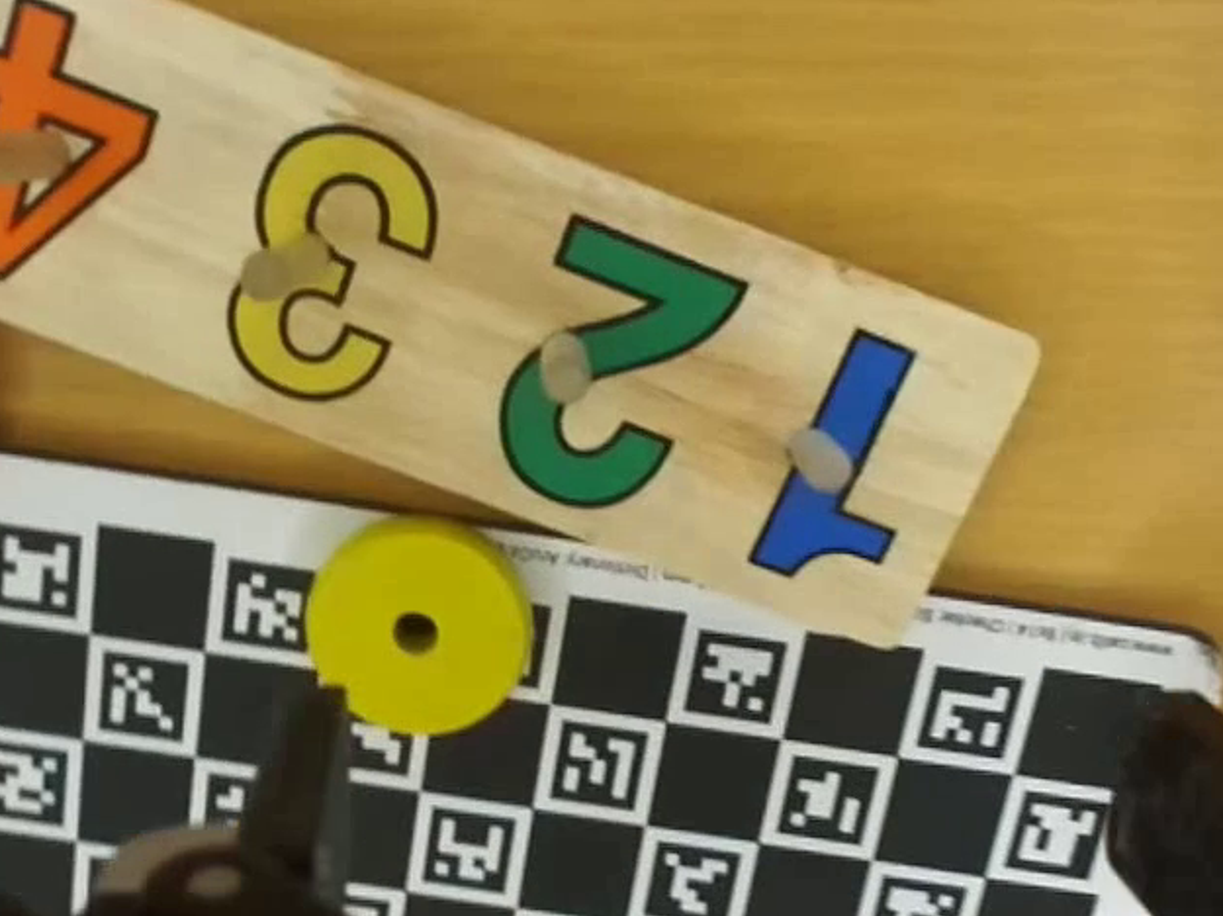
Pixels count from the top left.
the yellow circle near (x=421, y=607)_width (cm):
3.6
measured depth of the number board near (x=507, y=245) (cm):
21.1
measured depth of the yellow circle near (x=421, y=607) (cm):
23.1
